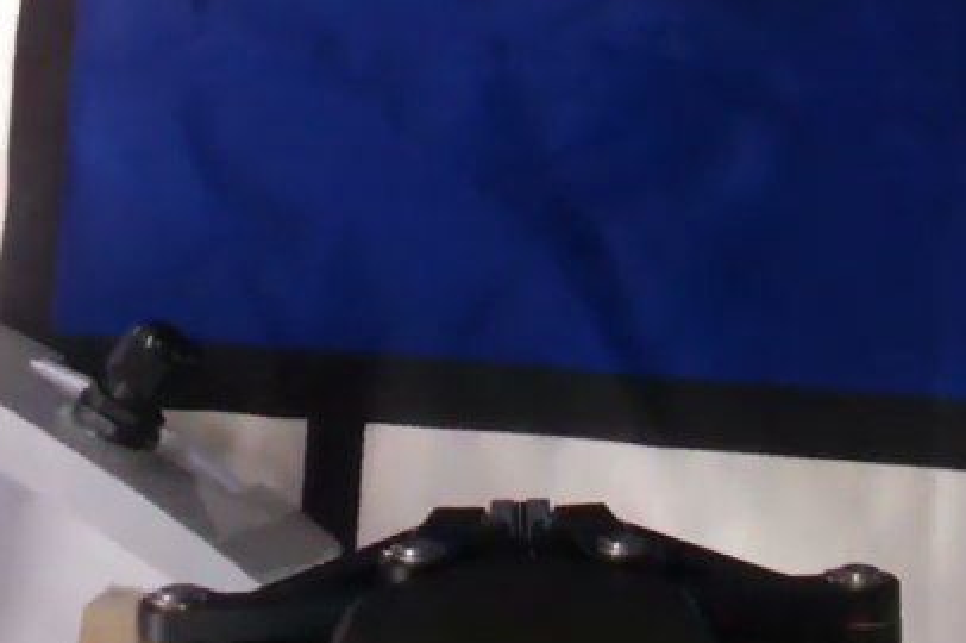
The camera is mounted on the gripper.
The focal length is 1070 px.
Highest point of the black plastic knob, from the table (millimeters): 76
